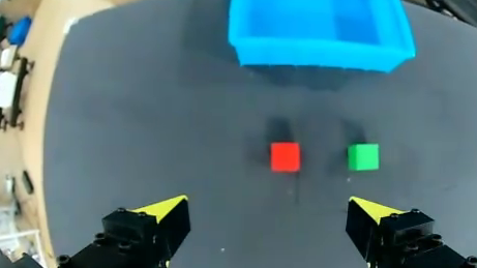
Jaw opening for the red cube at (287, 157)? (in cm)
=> 3.3 centimetres
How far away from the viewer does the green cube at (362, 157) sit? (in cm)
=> 24.0 centimetres
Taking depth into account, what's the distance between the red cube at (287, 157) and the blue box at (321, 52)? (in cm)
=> 12.8 centimetres
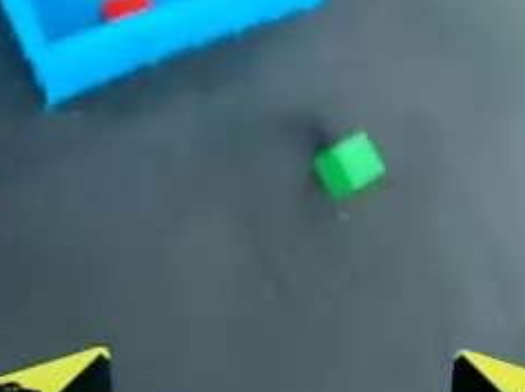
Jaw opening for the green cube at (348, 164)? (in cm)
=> 4.4 centimetres
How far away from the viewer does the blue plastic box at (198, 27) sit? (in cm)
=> 27.6 centimetres
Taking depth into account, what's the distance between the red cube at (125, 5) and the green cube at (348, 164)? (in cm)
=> 17.5 centimetres
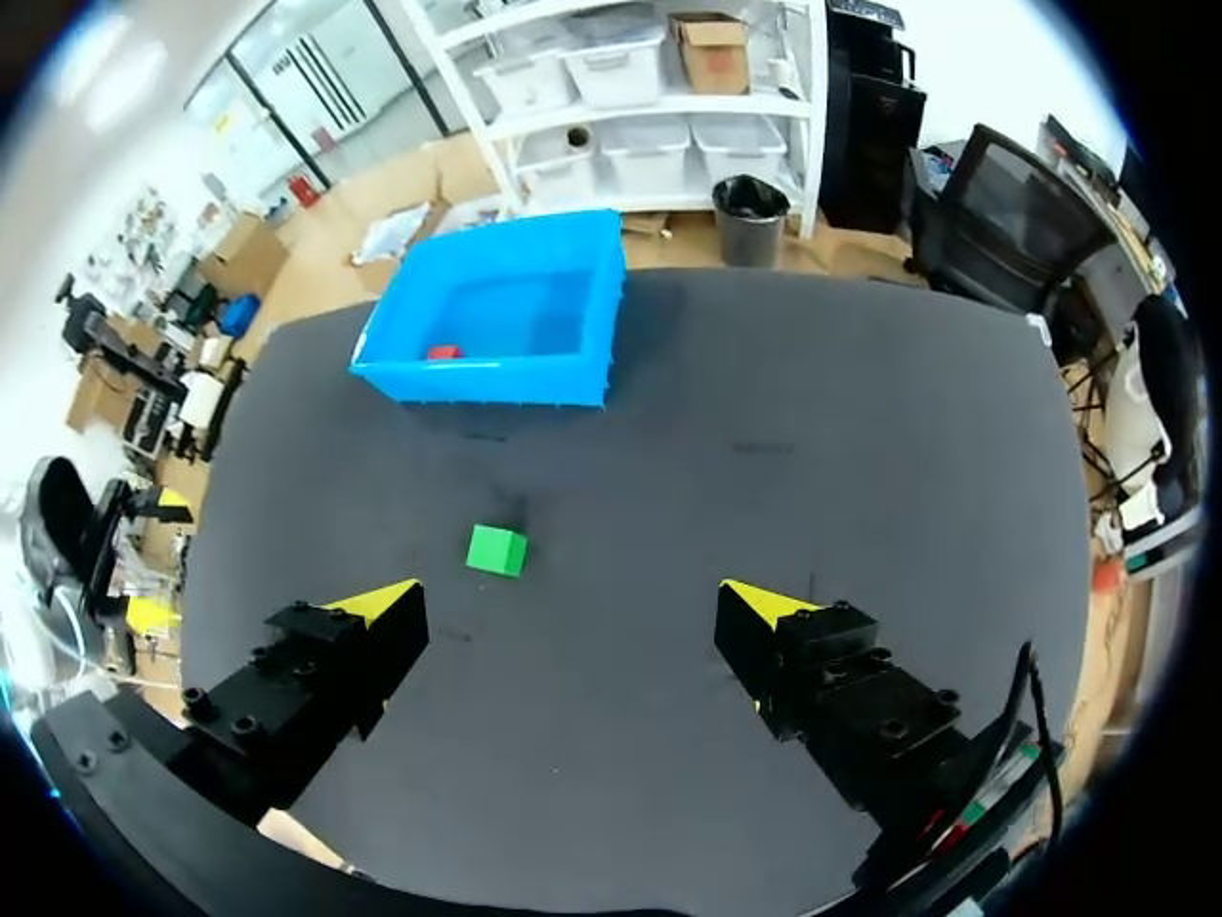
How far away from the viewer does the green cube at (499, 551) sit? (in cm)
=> 25.8 centimetres
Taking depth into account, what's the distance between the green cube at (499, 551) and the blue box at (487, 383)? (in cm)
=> 12.6 centimetres
